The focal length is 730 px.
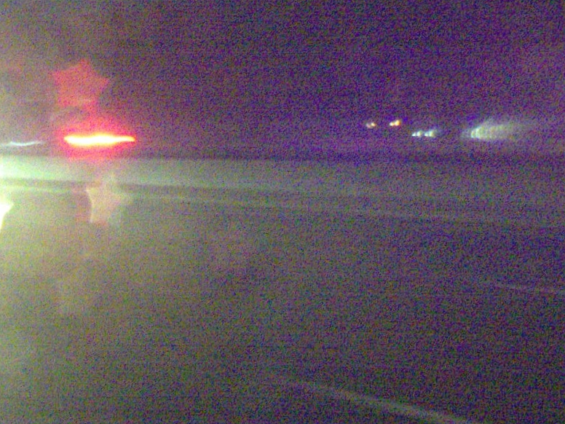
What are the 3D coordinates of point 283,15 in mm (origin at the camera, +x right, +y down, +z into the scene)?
(104, -13332, 50988)

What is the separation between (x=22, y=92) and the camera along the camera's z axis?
61866 millimetres

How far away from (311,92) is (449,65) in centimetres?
796

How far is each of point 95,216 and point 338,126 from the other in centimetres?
2803

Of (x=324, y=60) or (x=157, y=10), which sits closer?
(x=324, y=60)

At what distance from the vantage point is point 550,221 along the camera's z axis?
12.4 metres

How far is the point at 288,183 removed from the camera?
14798mm

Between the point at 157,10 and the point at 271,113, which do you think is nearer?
the point at 271,113

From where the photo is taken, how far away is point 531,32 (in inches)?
1497

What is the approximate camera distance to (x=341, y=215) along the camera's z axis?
1404 centimetres

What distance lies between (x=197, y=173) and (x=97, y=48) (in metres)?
51.1

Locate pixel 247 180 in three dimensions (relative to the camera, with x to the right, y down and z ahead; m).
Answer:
(-0.73, -0.63, 15.24)

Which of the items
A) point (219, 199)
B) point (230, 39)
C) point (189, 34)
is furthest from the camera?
point (189, 34)

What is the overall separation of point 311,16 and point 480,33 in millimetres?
10632

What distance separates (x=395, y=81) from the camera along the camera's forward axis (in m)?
42.3

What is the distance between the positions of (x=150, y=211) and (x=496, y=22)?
2925 centimetres

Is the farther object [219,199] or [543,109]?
[543,109]

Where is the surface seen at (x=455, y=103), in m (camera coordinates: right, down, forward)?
(8.86, -5.60, 40.38)

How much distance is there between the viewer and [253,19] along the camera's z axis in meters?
53.4

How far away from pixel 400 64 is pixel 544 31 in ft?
23.8

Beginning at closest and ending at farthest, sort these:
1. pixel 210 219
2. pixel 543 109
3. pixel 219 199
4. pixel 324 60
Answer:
1. pixel 210 219
2. pixel 219 199
3. pixel 543 109
4. pixel 324 60

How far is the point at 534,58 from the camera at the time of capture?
39.3 meters

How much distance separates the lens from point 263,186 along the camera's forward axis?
15.0 m
